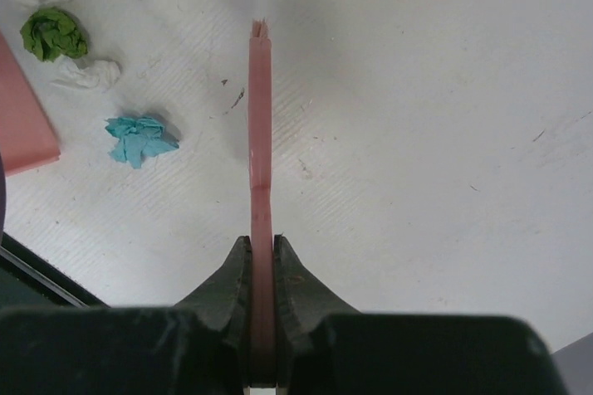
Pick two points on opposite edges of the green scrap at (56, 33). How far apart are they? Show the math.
Real size ≈ 3.7 cm
Endpoints: (22, 37), (80, 31)
Size in pixels = sqrt((80 - 22)^2 + (37 - 31)^2) = 58 px
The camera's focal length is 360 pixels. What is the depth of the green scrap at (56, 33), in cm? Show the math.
Depth = focal length * real size / size in pixels = 360 * 3.7 / 58 = 23.0 cm
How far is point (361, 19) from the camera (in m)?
0.258
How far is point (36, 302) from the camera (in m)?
0.349
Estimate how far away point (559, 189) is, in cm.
33.6
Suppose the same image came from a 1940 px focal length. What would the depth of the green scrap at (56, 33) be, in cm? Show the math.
Depth = focal length * real size / size in pixels = 1940 * 3.7 / 58 = 123.8 cm
